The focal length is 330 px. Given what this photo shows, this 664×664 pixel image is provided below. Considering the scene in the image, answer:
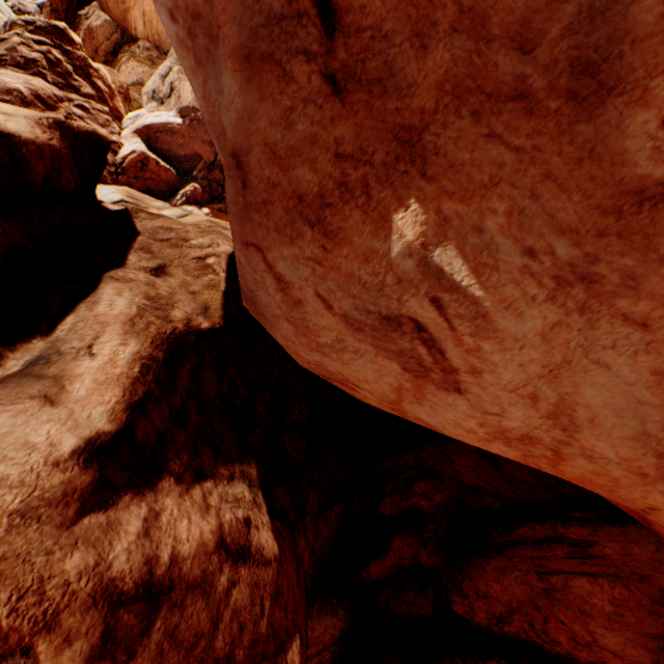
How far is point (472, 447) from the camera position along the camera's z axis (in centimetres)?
874

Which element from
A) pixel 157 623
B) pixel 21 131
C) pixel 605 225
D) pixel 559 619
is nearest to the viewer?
pixel 605 225

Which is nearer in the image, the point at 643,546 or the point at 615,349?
the point at 615,349

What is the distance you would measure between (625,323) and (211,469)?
6107 millimetres

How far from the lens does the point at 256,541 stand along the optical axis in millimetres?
5801

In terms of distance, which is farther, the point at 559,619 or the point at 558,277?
the point at 559,619

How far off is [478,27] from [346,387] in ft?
13.8

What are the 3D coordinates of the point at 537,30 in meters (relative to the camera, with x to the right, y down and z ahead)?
(1.85, -2.71, 2.98)

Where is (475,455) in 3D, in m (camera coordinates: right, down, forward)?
(3.71, 3.20, 8.57)

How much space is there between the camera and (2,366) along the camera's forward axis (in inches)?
173

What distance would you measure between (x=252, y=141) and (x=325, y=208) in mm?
1652

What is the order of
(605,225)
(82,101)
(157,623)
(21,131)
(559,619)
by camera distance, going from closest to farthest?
1. (605,225)
2. (157,623)
3. (21,131)
4. (559,619)
5. (82,101)

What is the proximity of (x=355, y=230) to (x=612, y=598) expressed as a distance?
26.4 feet

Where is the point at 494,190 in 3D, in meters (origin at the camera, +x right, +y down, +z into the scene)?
(1.48, -1.29, 3.02)

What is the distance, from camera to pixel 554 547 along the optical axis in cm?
670

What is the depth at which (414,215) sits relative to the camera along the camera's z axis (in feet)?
10.4

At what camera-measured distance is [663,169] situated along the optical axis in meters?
2.67

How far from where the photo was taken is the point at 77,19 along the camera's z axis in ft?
129

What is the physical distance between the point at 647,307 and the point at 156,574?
6.01 meters

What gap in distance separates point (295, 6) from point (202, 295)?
4.87 metres

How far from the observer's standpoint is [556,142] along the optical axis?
289cm

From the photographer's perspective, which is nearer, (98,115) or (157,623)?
(157,623)

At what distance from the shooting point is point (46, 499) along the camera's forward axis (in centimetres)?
361
